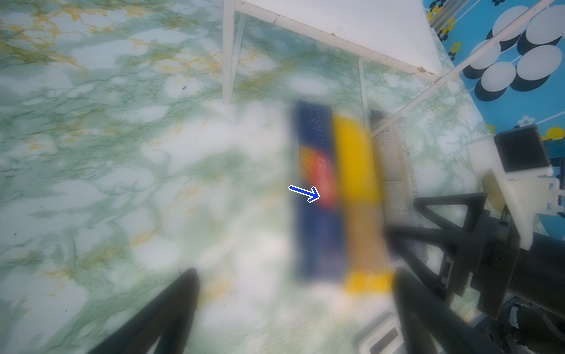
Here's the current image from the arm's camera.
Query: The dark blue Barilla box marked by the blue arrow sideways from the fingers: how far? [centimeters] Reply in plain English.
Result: For the fingers to line up with the dark blue Barilla box marked by the blue arrow, the hand should shift 3.6 centimeters to the right.
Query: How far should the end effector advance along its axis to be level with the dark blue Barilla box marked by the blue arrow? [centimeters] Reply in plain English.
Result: Counting only the direction the gripper points, the dark blue Barilla box marked by the blue arrow is ahead of the jaw tips by 17.0 centimeters.
